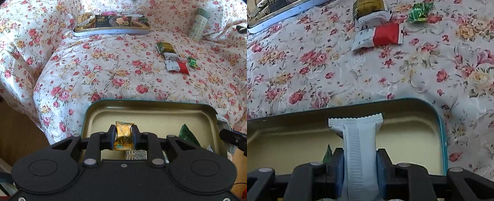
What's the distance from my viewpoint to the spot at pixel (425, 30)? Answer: 0.324 m
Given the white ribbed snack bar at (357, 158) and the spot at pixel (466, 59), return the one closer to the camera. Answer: The white ribbed snack bar at (357, 158)
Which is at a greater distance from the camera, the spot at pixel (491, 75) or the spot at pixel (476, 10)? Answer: The spot at pixel (476, 10)
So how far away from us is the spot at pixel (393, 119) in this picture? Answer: 0.269 m
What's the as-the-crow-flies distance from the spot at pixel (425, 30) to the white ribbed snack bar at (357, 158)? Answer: 0.255 m
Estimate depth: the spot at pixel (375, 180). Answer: 0.115 m
